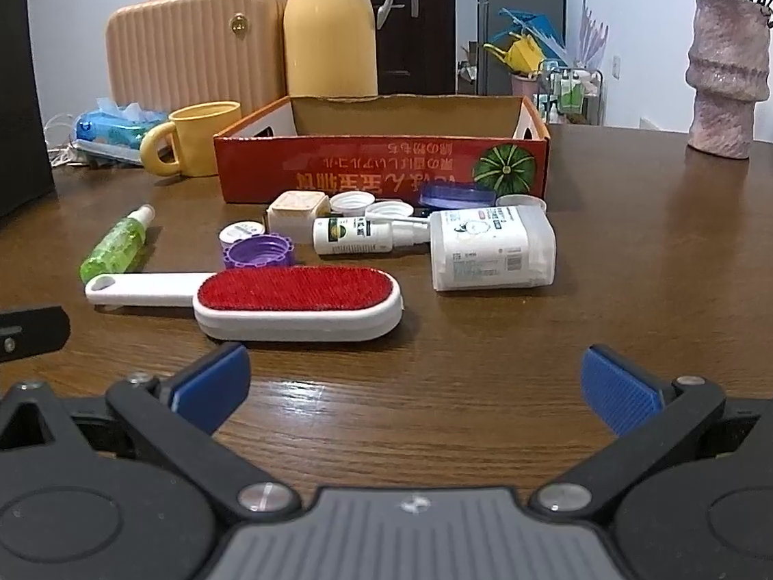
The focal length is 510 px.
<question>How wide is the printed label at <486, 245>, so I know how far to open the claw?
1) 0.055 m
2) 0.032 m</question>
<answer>1</answer>
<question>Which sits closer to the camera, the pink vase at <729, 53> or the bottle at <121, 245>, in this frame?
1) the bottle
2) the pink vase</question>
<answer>1</answer>
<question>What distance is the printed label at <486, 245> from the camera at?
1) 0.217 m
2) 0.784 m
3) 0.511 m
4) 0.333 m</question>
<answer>4</answer>
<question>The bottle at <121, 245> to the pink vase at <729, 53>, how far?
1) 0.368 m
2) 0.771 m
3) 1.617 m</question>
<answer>2</answer>
